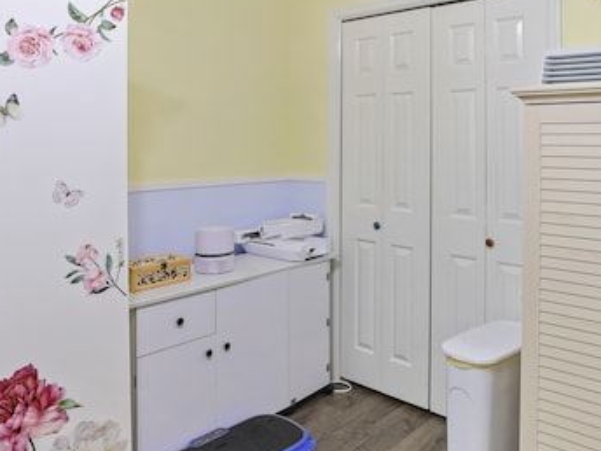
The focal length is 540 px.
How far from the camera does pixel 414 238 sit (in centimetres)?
280

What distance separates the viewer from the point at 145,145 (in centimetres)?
279

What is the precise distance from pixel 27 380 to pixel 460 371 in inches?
55.9

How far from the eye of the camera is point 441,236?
2.68m

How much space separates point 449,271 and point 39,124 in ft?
6.08

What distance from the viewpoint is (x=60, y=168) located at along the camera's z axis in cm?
173

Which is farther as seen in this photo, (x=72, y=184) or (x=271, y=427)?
(x=271, y=427)

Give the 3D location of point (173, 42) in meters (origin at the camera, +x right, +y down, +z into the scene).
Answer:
(-0.62, -0.93, 2.83)

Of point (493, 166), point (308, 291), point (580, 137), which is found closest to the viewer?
point (580, 137)

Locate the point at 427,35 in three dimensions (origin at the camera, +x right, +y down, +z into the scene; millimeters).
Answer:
(644, -965, 2616)

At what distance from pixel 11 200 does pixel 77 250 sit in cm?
23

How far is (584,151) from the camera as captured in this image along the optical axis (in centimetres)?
165

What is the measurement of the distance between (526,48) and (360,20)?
3.39 feet

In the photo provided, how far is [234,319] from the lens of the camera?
2615 millimetres

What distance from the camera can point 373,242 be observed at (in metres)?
3.01

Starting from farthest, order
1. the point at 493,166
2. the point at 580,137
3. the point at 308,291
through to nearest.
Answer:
the point at 308,291, the point at 493,166, the point at 580,137

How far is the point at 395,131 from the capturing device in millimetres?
2821

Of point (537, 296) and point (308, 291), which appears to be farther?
point (308, 291)

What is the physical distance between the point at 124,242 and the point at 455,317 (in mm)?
1594

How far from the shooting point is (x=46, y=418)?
180 cm

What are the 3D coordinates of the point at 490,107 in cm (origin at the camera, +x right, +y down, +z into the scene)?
(89, -55, 240)

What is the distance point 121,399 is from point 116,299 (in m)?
0.33
